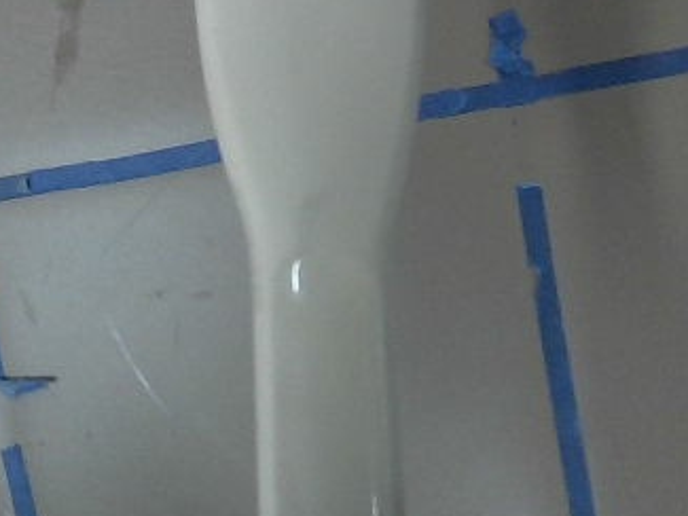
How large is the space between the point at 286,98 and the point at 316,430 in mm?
53

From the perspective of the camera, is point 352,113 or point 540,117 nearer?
point 352,113

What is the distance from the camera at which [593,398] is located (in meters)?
0.41

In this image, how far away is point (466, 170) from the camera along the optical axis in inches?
15.87

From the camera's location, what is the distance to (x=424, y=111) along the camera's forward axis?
400 millimetres

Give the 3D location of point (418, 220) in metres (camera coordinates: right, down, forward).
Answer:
(0.030, -0.015, 0.406)

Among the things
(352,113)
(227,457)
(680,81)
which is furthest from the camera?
(227,457)

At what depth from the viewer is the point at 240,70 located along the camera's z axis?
15.9 cm

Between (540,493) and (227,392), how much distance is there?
13.9cm

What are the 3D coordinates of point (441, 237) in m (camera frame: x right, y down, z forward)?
(0.039, -0.008, 0.407)

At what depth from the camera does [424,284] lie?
410 mm

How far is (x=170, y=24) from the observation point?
39.8cm

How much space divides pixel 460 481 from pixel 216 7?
30.3 centimetres

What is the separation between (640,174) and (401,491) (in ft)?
0.90

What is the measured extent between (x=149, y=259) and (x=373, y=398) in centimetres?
27.2

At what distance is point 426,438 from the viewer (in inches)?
16.51

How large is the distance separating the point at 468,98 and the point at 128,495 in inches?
8.85

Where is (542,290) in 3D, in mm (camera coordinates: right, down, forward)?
(81, 13, 409)

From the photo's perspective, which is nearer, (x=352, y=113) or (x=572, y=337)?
(x=352, y=113)

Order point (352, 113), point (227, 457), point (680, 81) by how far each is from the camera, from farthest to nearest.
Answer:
point (227, 457) > point (680, 81) > point (352, 113)

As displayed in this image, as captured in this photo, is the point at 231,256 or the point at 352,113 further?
the point at 231,256

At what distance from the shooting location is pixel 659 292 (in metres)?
0.41

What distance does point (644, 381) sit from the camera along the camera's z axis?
41.3 cm
